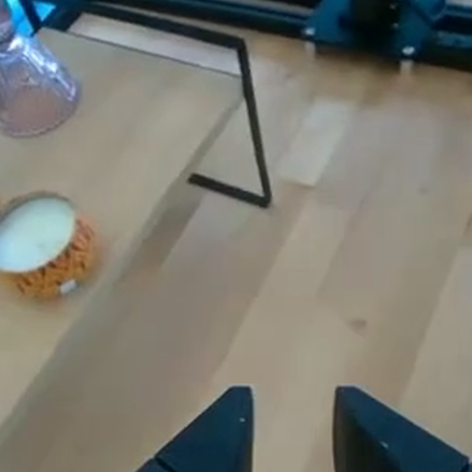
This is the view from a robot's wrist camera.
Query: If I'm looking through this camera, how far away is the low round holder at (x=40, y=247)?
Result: Its depth is about 33.0 centimeters.
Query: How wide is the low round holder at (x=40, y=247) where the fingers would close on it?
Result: My estimate is 6.6 centimeters.
